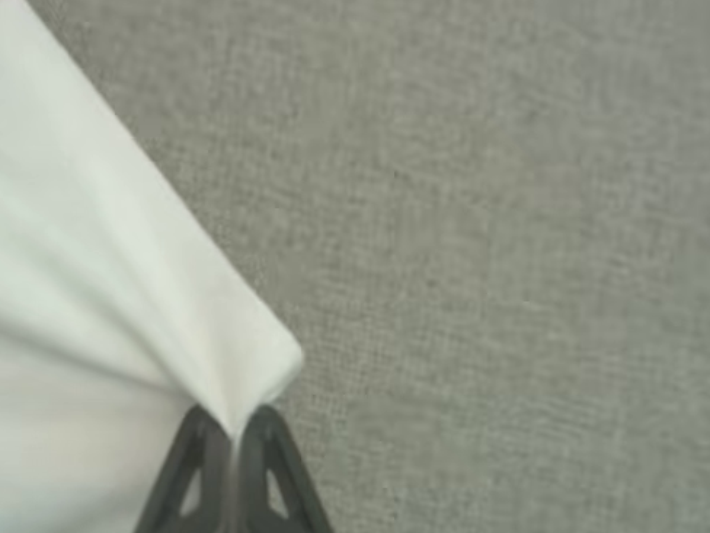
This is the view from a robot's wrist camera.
camera range to the point at <559, 443> (centimetres) = 14
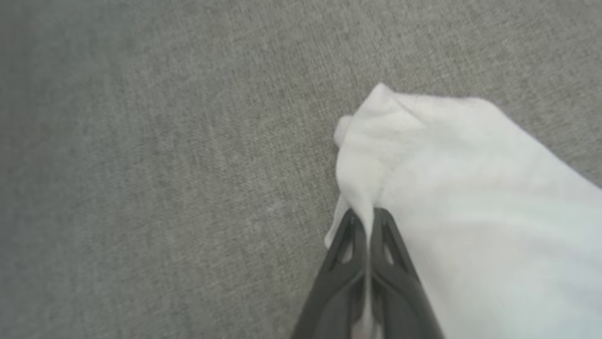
camera range to the point at <67, 322> (centimetres) = 12
